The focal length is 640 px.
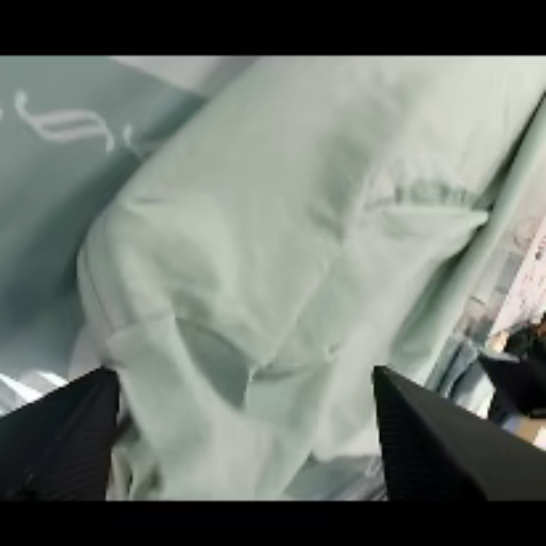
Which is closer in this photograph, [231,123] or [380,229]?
[231,123]

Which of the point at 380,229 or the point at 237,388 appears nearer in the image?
the point at 237,388

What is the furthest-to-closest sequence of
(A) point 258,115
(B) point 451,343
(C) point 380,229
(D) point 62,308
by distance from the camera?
(B) point 451,343, (C) point 380,229, (A) point 258,115, (D) point 62,308

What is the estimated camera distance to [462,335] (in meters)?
0.766

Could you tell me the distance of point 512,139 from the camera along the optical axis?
0.545 m

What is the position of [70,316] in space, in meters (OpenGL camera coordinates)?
(-0.061, -0.013, -0.189)

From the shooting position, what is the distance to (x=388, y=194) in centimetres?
36.3

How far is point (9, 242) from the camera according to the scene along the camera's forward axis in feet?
0.529

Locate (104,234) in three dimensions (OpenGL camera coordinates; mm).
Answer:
(-49, 11, -186)

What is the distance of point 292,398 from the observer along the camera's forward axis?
1.115 ft

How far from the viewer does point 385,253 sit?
0.392 meters

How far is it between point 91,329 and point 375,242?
0.695 feet

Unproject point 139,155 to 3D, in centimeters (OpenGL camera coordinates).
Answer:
(-4.0, 3.5, -18.8)

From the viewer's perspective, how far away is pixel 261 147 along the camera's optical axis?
241 millimetres

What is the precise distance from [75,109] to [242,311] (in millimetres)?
119

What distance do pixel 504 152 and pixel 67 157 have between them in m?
0.455

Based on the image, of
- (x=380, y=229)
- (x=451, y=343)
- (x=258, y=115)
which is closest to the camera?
(x=258, y=115)

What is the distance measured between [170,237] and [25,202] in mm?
60

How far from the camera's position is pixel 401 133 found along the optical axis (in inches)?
13.54

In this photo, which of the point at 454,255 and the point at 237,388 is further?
the point at 454,255

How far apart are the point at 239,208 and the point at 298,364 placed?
0.119 m

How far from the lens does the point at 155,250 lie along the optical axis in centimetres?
20.8

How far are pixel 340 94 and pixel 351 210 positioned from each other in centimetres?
6.1
